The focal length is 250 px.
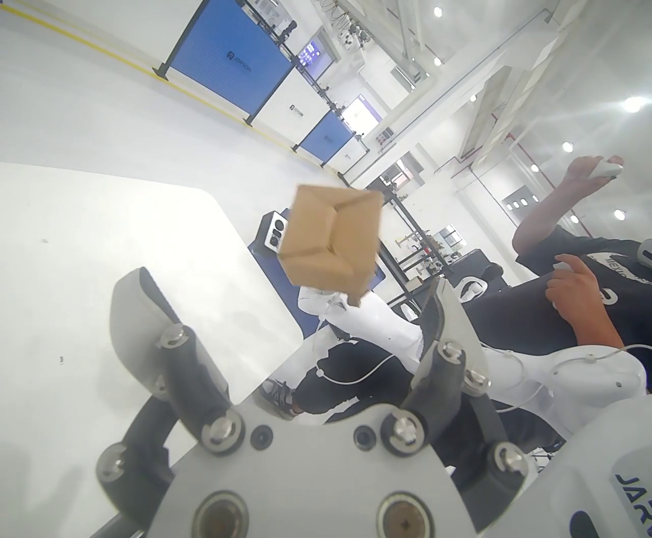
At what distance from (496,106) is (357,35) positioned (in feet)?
12.657

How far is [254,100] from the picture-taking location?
3.434m

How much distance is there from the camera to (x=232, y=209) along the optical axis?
7.038ft

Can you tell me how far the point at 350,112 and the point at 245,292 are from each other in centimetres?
689.5

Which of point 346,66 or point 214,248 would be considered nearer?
point 214,248

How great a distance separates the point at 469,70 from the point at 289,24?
3673 mm

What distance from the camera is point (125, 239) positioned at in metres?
0.494

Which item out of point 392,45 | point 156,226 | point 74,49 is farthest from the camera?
point 392,45

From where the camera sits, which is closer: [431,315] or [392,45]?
[431,315]

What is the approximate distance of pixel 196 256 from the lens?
615 mm

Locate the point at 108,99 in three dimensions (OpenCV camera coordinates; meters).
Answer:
(-1.612, -1.314, 1.742)

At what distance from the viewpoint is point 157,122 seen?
204.7 cm

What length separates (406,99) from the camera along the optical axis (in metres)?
5.340

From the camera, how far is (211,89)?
297.8 centimetres

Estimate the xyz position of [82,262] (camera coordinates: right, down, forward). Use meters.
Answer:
(-0.412, -0.011, 0.406)

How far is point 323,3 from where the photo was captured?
14.655 feet

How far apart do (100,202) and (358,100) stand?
715.0cm

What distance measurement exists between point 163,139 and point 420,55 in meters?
6.026

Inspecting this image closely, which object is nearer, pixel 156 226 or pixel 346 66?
pixel 156 226

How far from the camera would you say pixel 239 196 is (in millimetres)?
2377

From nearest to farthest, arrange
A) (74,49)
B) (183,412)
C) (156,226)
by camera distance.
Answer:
1. (183,412)
2. (156,226)
3. (74,49)

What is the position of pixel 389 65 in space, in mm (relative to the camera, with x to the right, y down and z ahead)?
(1768, -4953, 5692)

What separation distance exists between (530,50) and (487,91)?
1.337 meters
